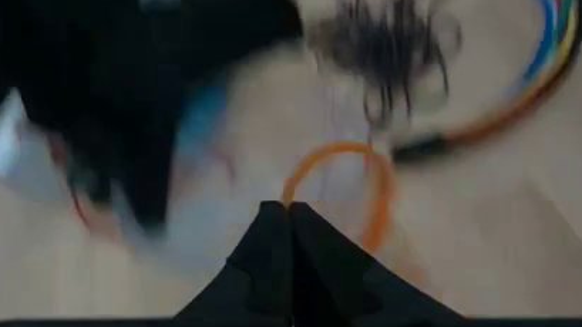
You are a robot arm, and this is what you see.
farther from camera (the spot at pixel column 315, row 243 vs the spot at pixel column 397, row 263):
the spot at pixel column 397, row 263
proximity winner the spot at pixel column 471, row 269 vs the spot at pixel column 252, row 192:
the spot at pixel column 471, row 269
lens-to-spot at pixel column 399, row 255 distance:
31.6 cm
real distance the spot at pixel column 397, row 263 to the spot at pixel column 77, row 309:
28.1 cm
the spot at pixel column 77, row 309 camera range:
39.9 cm
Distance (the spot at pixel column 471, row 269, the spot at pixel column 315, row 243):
24.0 cm
